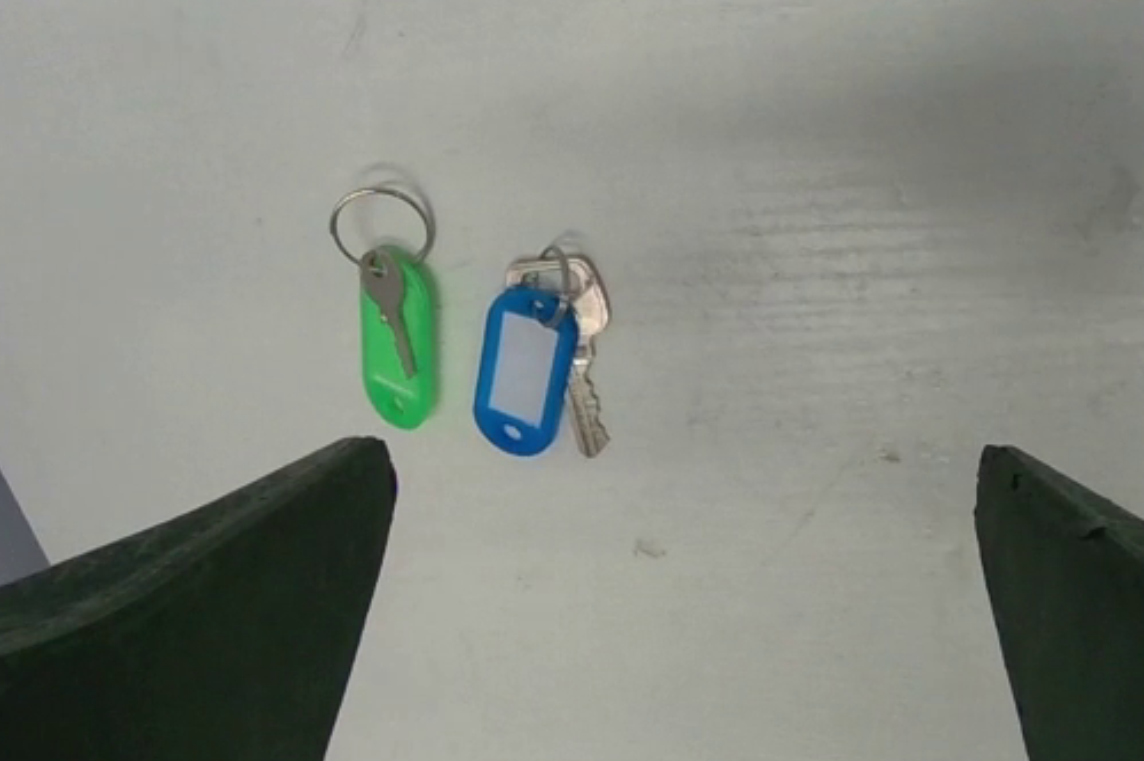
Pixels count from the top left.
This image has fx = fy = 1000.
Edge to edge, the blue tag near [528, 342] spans 2 centimeters.
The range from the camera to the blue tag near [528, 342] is 24 centimeters.
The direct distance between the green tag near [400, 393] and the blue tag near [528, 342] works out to 4 centimeters.
